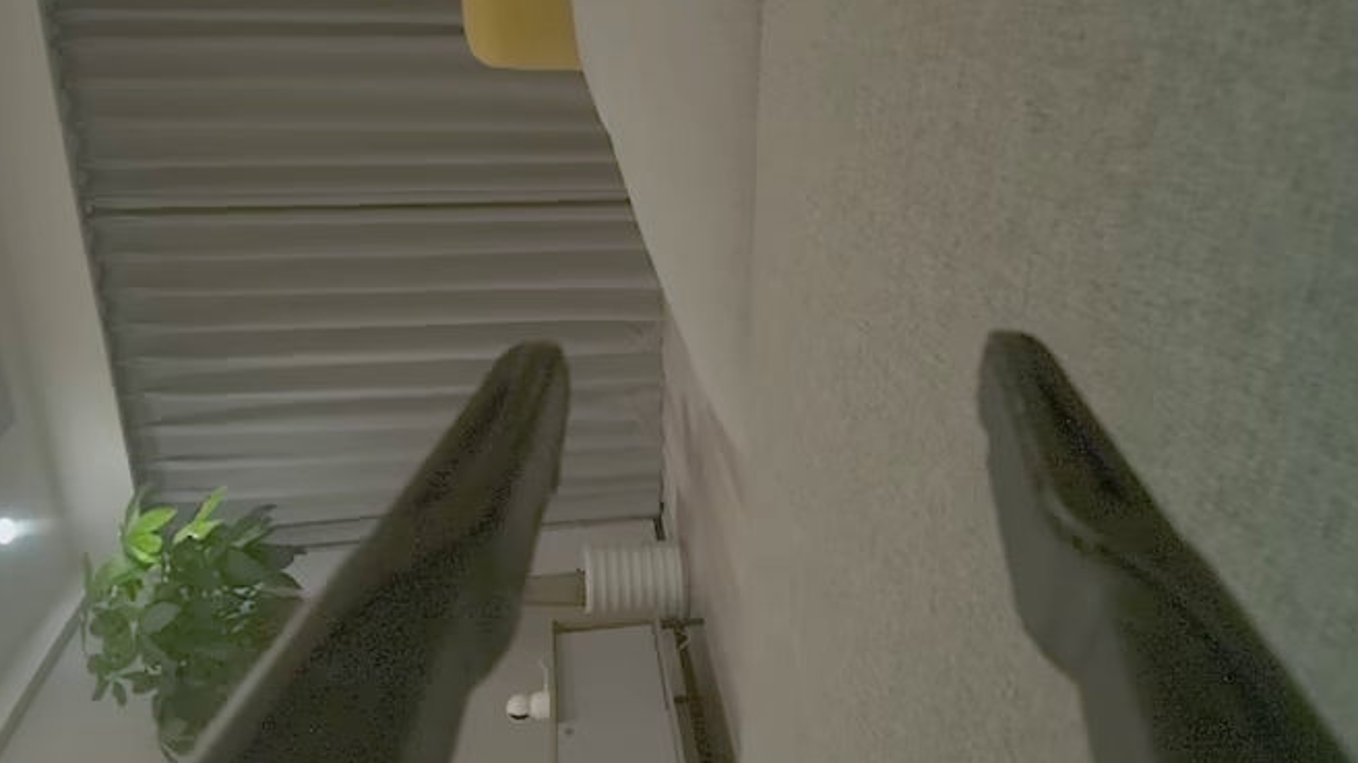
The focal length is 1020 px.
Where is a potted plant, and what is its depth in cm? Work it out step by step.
Location: (191, 594)
Endpoints: (109, 694), (238, 519)
Apparent size = √((238 - 109)² + (694 - 519)²) = 217 px
Physical size ≈ 68.0 cm
Distance from the camera = focal length · physical size / apparent size = 1020 · 68.0 / 217 = 319.6 cm
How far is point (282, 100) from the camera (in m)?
3.60
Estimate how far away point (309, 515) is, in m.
4.14
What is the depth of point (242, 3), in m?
3.47
